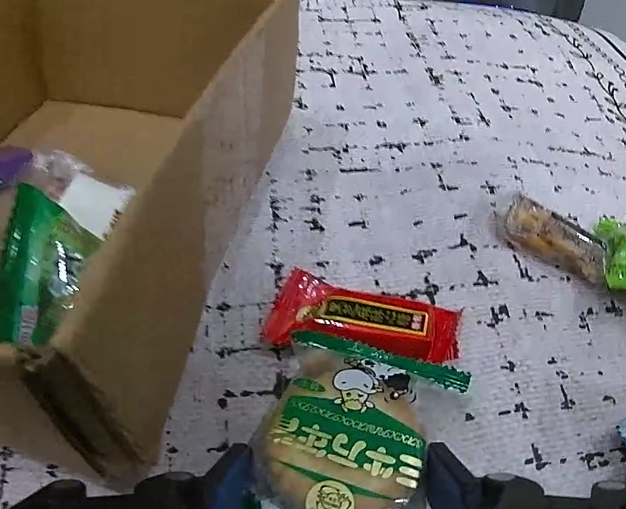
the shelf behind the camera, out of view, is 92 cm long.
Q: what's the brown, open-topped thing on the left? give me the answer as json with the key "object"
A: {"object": "cardboard box"}
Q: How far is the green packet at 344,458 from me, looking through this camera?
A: 0.129 m.
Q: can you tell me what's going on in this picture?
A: a gripper is at a round snack in a clear and green wrapper, with other wrapped snacks on a white cloth with black marks and a cardboard box holding more packets on the left.
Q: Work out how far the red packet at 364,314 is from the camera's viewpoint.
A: 0.182 m.
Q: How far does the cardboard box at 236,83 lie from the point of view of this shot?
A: 0.151 m.
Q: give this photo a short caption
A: wrapped snacks beside a box
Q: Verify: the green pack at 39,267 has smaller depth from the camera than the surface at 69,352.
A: No.
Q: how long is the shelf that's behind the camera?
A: the shelf is 92 cm long.
